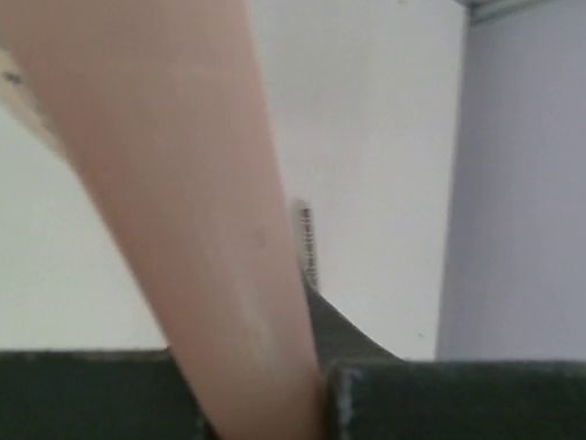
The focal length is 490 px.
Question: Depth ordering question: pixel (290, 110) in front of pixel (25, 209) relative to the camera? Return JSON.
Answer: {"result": false}

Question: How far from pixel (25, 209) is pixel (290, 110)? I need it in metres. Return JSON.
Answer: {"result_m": 0.244}

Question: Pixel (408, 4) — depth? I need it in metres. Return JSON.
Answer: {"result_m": 0.563}

